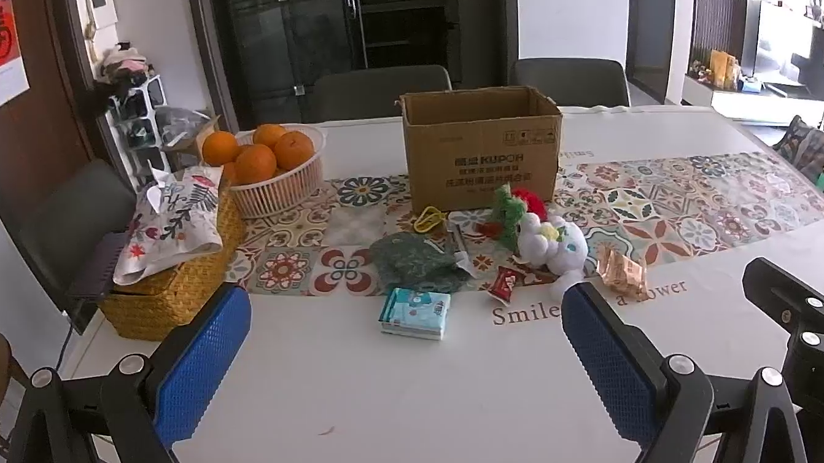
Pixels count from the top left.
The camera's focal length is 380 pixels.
Query: Using the usual image convention with the origin at the top-left corner, which has a smaller row index: the yellow clip or the blue tissue pack?
Result: the yellow clip
Query: To put the patterned bag near (169, 233) dead centre, is aiming the camera a bit more to the left the correct fix?
Result: yes
